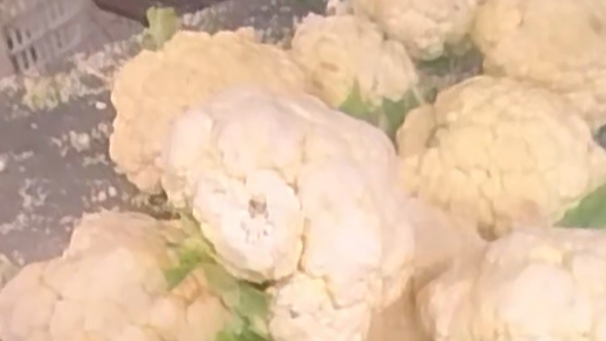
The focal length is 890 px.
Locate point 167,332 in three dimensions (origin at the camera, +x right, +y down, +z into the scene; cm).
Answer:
(-7.6, 9.1, 49.7)

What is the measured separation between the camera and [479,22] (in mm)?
887

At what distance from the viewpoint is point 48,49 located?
1.19m

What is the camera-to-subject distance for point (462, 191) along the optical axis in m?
0.68

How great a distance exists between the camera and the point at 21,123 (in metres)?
0.85

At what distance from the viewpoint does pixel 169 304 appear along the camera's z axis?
50.0cm

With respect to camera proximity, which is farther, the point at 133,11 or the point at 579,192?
the point at 133,11

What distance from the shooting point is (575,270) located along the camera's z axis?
457 mm

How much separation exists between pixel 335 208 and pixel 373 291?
0.195 ft

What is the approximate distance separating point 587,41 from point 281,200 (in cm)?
44.9

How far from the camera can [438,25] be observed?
0.91 metres

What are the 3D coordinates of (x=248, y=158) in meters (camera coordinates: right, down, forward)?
(-0.028, -0.006, 0.455)

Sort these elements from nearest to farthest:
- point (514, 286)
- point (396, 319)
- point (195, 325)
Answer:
point (514, 286) → point (195, 325) → point (396, 319)

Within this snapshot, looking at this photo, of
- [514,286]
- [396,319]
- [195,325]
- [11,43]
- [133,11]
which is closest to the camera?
[514,286]

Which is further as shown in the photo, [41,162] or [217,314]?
[41,162]

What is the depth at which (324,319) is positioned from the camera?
45.9 centimetres

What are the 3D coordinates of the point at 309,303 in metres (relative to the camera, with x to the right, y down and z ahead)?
(0.003, 0.069, 0.456)

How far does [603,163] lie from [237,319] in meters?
0.36

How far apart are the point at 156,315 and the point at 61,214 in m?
0.29

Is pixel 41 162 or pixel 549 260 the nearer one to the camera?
pixel 549 260

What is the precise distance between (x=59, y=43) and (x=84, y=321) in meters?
0.76

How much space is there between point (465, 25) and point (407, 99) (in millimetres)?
137

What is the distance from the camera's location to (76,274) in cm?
51.8
